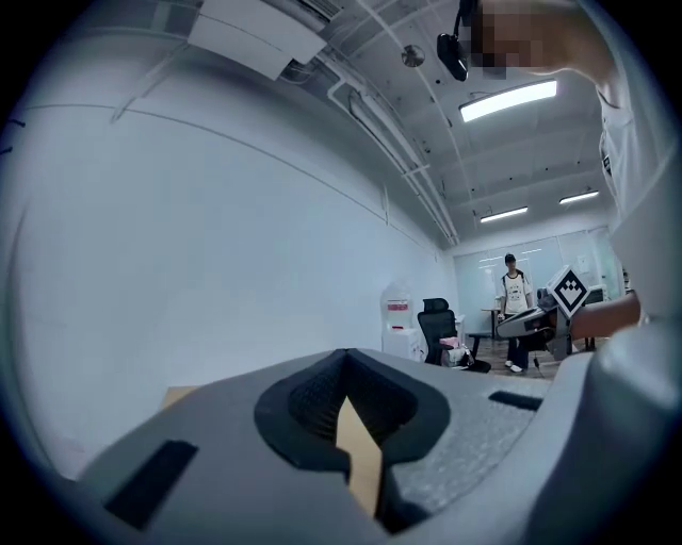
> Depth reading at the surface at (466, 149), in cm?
approx. 217 centimeters
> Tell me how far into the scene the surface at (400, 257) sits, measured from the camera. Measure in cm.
approx. 213 centimeters
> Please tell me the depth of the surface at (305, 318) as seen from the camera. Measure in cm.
approx. 98 centimeters
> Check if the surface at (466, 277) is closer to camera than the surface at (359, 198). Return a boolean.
false
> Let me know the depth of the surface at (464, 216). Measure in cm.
approx. 420 centimeters
